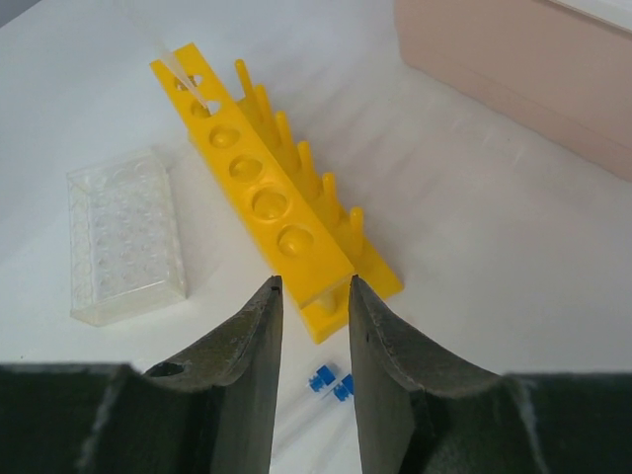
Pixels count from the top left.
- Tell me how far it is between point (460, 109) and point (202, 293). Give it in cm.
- 28.0 cm
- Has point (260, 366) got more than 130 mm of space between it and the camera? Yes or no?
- No
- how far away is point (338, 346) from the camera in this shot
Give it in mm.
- 311 mm
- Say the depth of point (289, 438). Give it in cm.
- 28.8 cm
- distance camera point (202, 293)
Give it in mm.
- 341 mm
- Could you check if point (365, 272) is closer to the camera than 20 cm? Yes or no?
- No
